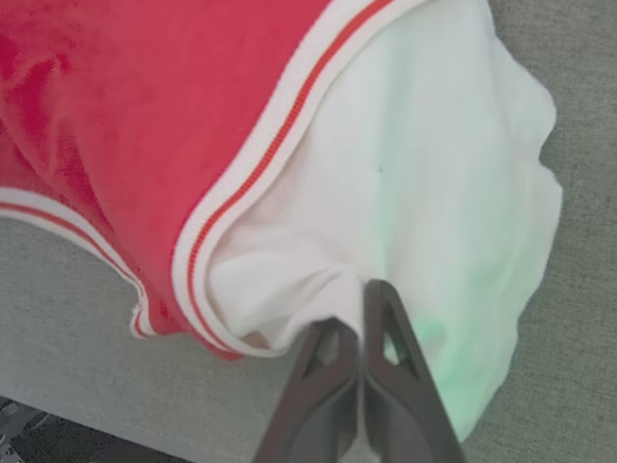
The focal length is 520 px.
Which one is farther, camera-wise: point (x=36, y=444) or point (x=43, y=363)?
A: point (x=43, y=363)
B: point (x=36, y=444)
B: point (x=36, y=444)

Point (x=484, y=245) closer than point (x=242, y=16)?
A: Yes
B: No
A: Yes

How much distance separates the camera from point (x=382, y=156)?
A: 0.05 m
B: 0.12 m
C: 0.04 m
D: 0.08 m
B: 0.12 m

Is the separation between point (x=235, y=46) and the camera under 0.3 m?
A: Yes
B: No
A: Yes

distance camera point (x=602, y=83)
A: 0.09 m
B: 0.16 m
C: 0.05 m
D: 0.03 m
B: 0.16 m

